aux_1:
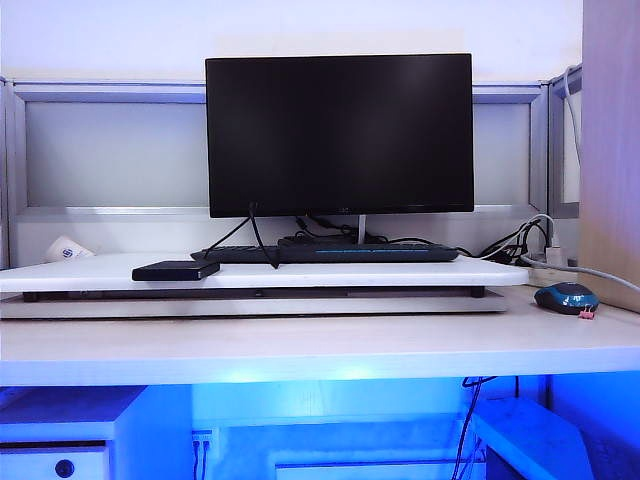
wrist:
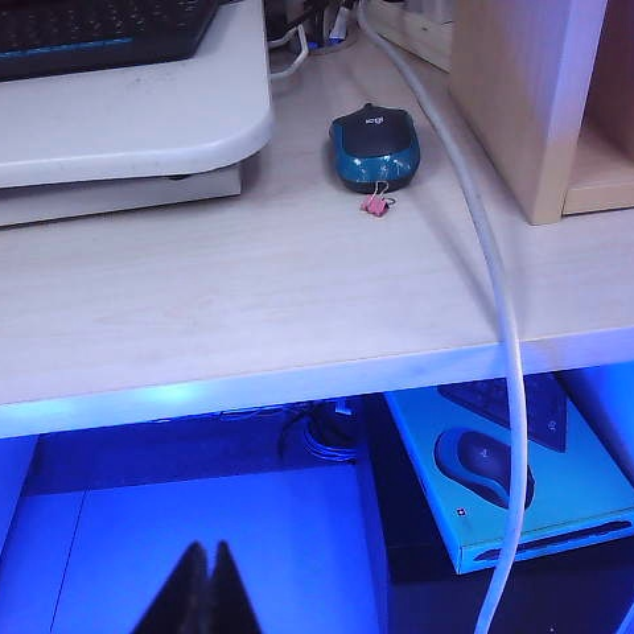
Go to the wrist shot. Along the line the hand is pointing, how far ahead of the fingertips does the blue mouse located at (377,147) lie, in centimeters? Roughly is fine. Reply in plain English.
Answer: The blue mouse located at (377,147): 32 cm.
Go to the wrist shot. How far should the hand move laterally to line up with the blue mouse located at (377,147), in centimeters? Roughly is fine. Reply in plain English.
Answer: Just about 7 cm right.
